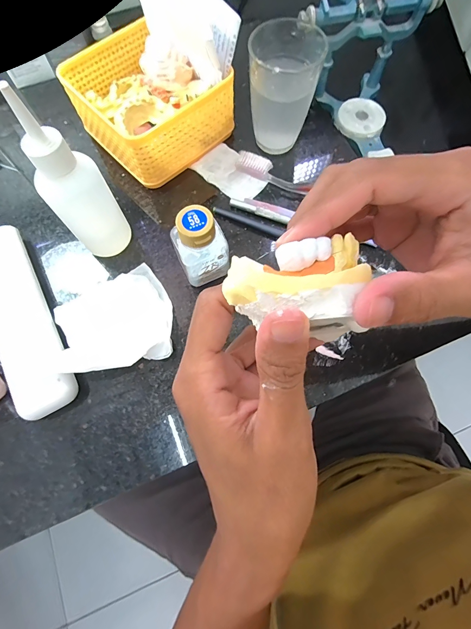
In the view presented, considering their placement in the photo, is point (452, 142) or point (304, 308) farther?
point (452, 142)

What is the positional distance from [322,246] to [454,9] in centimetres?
50.9

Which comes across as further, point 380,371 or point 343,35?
point 343,35

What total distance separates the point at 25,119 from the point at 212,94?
0.177 metres

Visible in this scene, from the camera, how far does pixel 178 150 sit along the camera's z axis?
0.308m

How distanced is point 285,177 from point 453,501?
349 millimetres

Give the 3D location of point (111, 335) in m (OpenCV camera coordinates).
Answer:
(-0.108, 0.019, 0.266)

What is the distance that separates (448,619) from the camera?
0.585ft

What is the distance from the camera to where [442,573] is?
0.211m

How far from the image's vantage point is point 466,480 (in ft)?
0.935

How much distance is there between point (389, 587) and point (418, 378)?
374 millimetres

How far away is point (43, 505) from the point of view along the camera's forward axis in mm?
233

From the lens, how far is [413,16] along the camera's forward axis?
324 mm

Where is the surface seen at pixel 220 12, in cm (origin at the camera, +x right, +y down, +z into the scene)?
(-1.4, -26.4, 26.8)

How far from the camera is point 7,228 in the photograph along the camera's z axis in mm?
291

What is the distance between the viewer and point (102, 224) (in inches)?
10.39

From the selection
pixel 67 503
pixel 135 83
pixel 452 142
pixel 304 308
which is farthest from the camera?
pixel 452 142

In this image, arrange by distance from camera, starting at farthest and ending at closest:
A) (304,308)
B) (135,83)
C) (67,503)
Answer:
(135,83)
(67,503)
(304,308)

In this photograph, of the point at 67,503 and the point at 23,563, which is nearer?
the point at 67,503

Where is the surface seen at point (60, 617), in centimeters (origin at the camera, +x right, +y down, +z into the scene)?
(-47.5, 82.3, 83.0)

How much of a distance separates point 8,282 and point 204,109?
0.243 metres

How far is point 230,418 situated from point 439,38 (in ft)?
1.926

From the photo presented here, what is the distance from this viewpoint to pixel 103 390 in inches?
10.30
